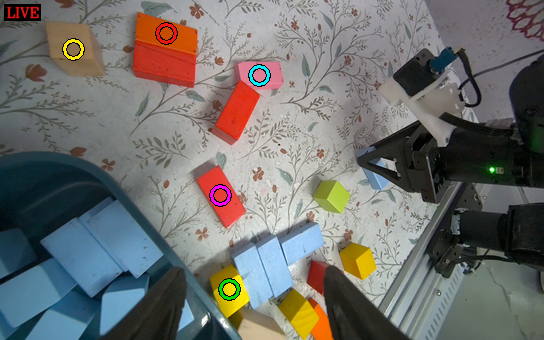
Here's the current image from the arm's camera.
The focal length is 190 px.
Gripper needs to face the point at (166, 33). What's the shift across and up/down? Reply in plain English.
To point right at the point at (166, 33), I need to shift 9.5cm to the left and 11.6cm up.
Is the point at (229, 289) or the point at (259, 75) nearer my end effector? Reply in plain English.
Relative to the fingertips, the closer of the point at (229, 289) and the point at (259, 75) is the point at (229, 289).
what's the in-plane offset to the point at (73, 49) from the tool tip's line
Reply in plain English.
Lining the jaws up with the point at (73, 49) requires a translation of 15.3cm to the left and 10.0cm up.
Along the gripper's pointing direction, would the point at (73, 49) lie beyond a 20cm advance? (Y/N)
N
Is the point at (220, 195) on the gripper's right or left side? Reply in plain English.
To line up with the point at (220, 195), the gripper must shift left.
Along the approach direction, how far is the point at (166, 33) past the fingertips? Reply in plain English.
The forward offset of the point at (166, 33) from the gripper's fingertips along the gripper's axis is 17.3cm.
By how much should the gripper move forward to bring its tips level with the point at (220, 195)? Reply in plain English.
The point at (220, 195) lies ahead of the gripper tips, along the gripper axis, by 10.7cm.
